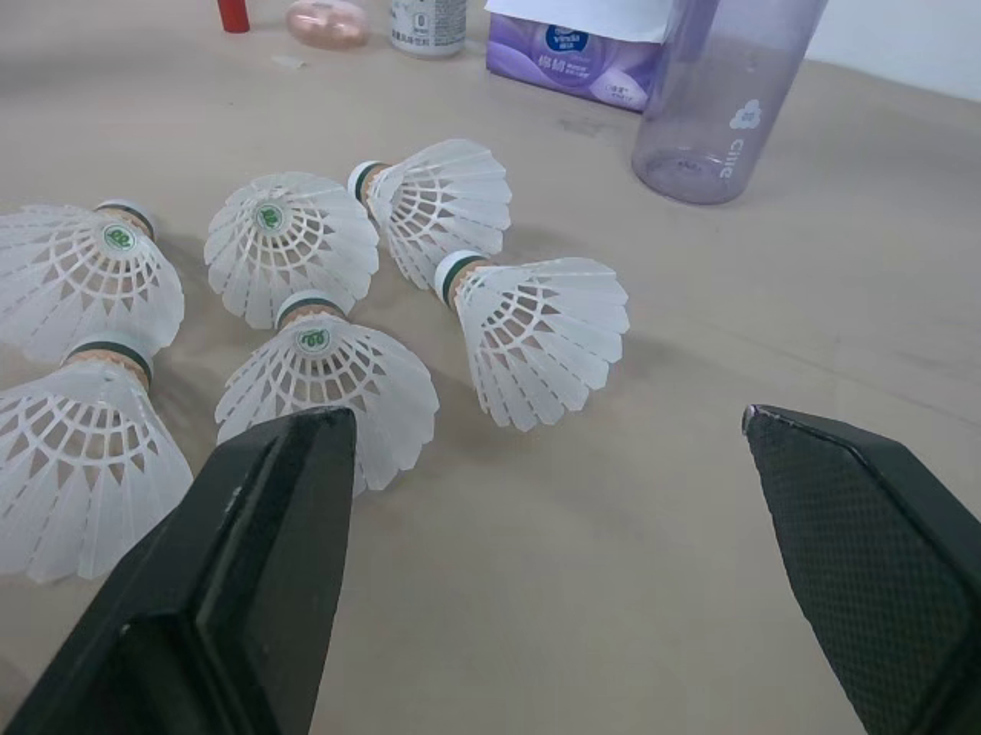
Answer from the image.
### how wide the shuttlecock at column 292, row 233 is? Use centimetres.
about 6.6 centimetres

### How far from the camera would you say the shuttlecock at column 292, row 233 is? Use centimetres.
about 24.2 centimetres

